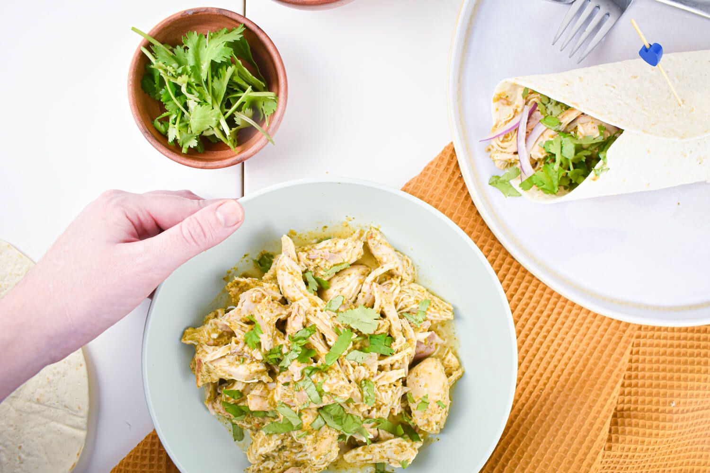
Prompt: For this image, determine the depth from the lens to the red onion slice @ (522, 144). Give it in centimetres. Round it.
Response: approximately 41 cm

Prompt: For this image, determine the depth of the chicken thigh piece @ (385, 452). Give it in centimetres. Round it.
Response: approximately 40 cm

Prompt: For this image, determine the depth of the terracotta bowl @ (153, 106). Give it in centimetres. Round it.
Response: approximately 40 cm

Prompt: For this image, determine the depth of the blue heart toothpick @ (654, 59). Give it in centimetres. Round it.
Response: approximately 38 cm

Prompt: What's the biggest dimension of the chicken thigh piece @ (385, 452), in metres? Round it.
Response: approximately 0.04 m

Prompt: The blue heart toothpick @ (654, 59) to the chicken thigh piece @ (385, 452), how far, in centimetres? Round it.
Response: approximately 26 cm

